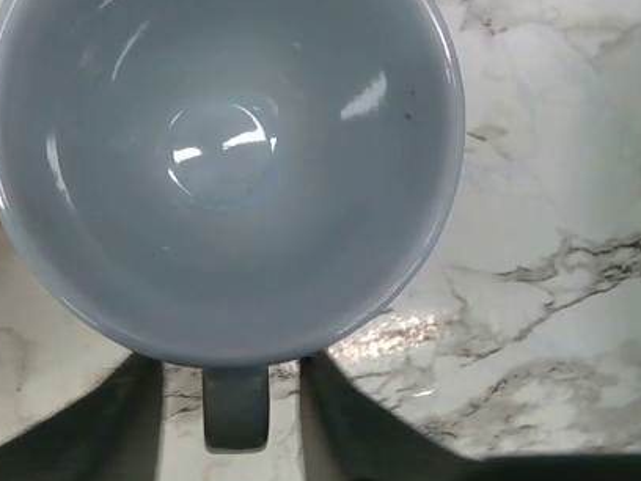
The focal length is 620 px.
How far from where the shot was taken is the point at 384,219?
0.402 feet

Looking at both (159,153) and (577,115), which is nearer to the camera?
(159,153)

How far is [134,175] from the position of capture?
13.0cm

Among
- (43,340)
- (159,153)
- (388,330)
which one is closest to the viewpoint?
(159,153)

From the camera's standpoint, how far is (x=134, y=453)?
10.1cm

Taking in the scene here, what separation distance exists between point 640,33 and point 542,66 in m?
0.036

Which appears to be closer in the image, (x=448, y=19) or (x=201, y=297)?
(x=201, y=297)

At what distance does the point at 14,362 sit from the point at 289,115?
0.424 ft

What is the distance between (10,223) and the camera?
0.102 m

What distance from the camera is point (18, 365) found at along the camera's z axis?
0.639ft

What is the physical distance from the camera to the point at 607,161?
8.94 inches

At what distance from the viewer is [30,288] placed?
19.4cm

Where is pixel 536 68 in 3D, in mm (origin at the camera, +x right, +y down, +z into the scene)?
(72, -58, 220)

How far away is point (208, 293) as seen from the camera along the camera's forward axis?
4.83 inches

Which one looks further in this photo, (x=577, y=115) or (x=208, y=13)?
(x=577, y=115)

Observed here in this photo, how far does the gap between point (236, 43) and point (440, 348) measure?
135 millimetres

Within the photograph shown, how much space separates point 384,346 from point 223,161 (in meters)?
0.104

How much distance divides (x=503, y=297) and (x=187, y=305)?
0.139 m

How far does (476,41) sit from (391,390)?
12.2 cm

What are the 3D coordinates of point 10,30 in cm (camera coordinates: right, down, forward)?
(-5.3, -3.6, 10.2)

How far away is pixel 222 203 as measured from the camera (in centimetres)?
14.0

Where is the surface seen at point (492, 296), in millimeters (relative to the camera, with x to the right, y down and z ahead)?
(60, 20, 223)

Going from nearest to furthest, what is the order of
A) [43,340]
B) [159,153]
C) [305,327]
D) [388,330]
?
[305,327]
[159,153]
[43,340]
[388,330]
